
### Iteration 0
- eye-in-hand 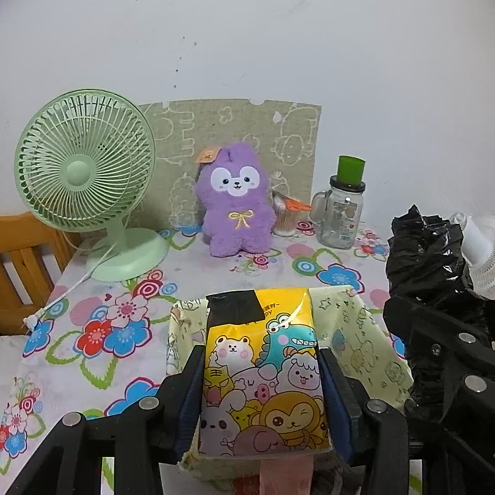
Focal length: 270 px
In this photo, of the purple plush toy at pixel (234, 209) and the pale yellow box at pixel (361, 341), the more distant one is the purple plush toy.

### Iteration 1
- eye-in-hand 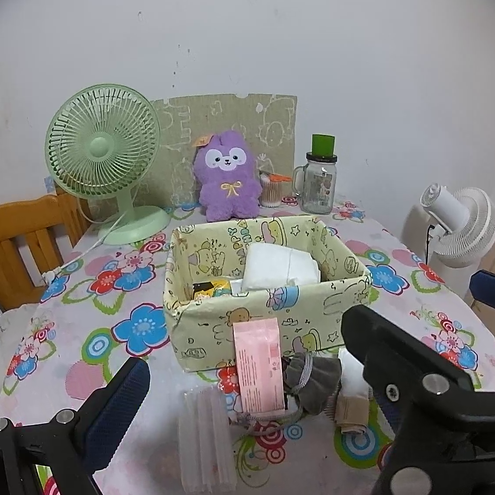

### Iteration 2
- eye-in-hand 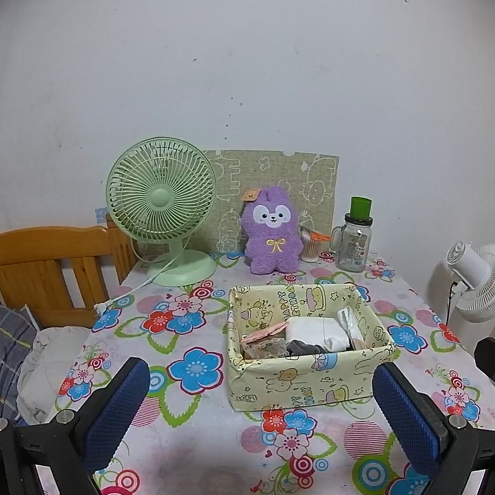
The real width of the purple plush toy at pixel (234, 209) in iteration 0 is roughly 5.2 in.
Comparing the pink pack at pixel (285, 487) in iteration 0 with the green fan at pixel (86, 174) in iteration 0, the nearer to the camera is the pink pack.
